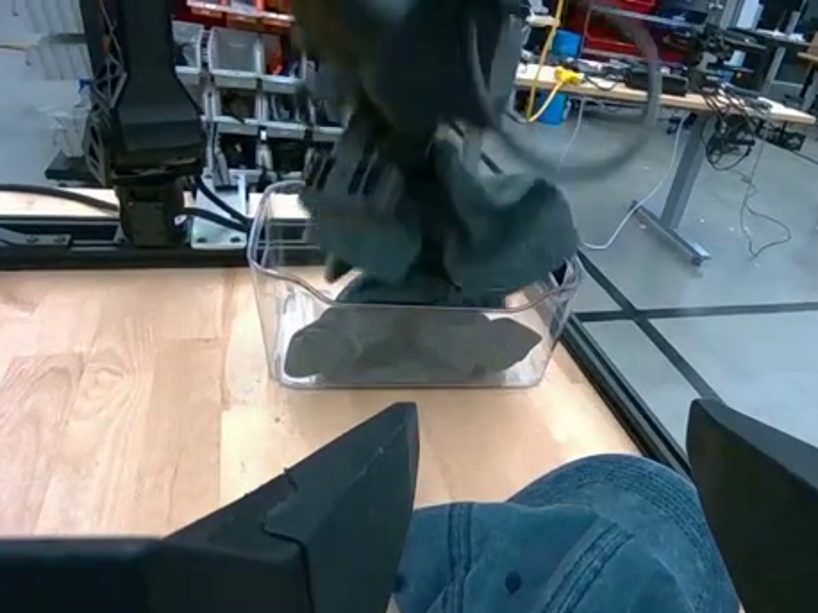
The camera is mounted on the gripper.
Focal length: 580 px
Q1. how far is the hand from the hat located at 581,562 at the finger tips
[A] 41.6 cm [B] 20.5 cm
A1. [B]

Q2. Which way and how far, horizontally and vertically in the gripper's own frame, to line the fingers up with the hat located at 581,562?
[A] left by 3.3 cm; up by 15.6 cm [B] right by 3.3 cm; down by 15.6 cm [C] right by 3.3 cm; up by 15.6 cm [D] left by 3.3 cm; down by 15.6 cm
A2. [B]

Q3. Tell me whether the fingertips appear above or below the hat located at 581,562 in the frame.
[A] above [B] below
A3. [A]

